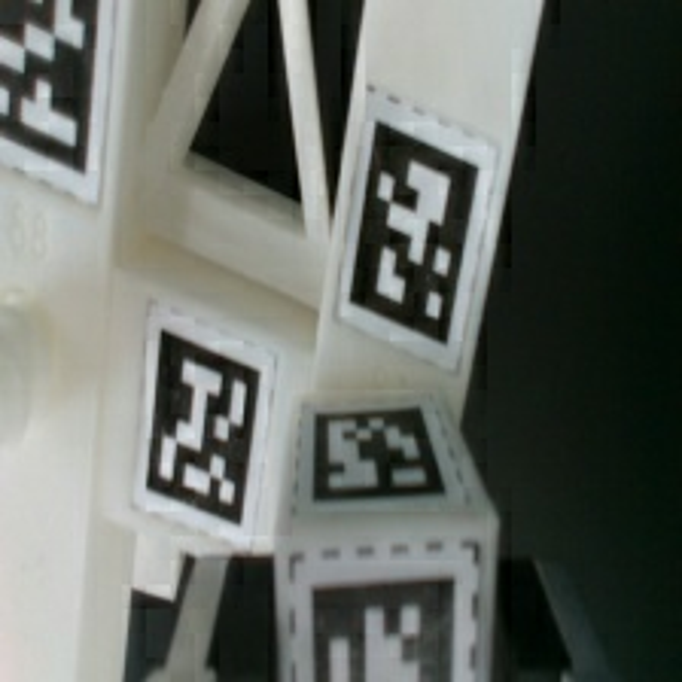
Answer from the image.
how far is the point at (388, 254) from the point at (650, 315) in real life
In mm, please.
133 mm

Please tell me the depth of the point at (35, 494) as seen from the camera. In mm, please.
106 mm

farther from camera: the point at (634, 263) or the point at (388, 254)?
the point at (634, 263)

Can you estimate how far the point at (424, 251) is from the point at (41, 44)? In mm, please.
79 mm

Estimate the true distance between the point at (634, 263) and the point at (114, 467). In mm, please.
175 mm

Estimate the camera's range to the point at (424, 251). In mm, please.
99 mm

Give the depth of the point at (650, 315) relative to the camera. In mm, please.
181 mm

